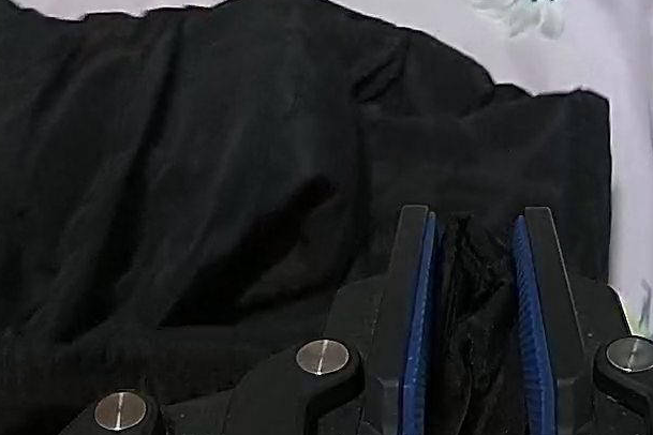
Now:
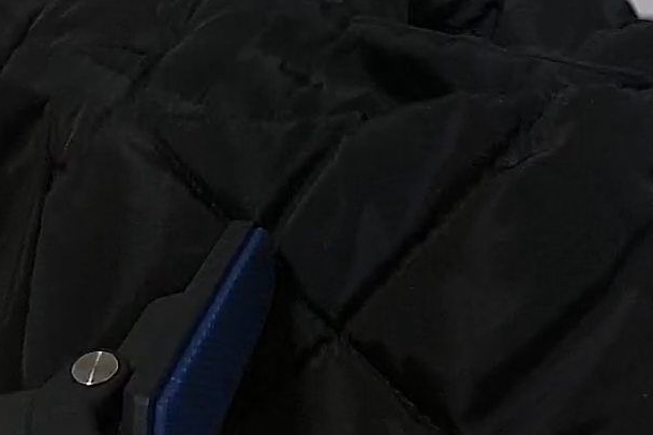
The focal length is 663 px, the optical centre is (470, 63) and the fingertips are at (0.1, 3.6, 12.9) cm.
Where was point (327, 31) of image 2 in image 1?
[292, 109]
